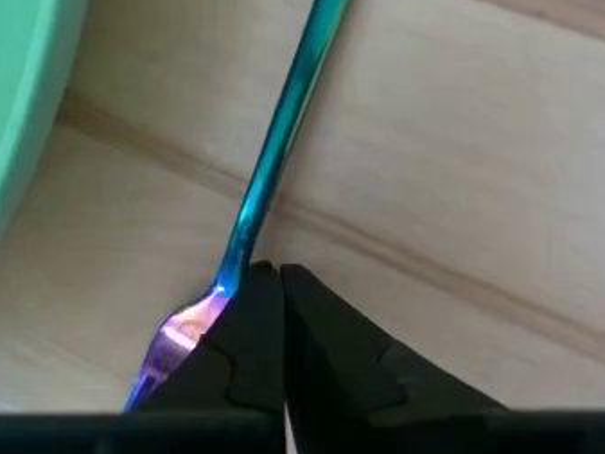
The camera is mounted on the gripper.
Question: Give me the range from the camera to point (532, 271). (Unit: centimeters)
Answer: Approximately 9.9 cm.

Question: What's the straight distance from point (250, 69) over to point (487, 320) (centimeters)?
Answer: Approximately 5.9 cm.

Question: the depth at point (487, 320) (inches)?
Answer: Approximately 4.0 in.

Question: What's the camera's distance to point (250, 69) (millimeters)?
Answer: Approximately 103 mm.

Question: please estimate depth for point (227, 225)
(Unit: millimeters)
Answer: Approximately 109 mm.

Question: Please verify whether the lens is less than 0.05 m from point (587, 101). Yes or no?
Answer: No.

